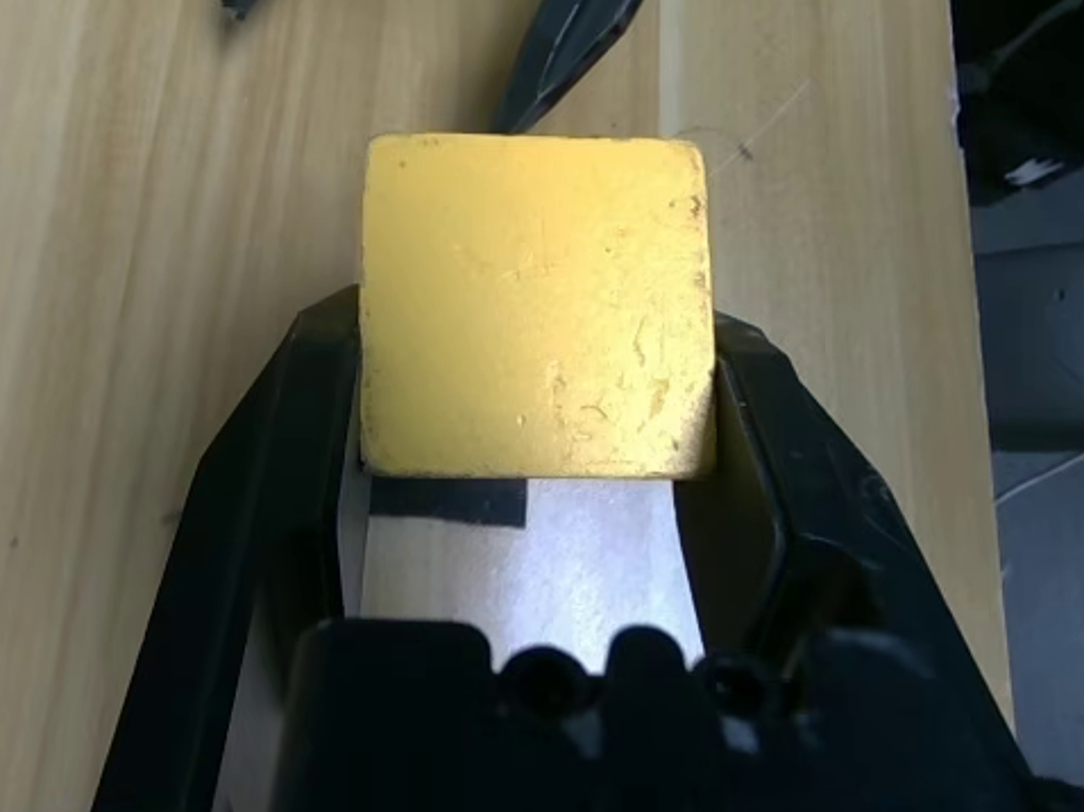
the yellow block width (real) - 4.1 centimetres
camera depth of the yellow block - 10.4 centimetres
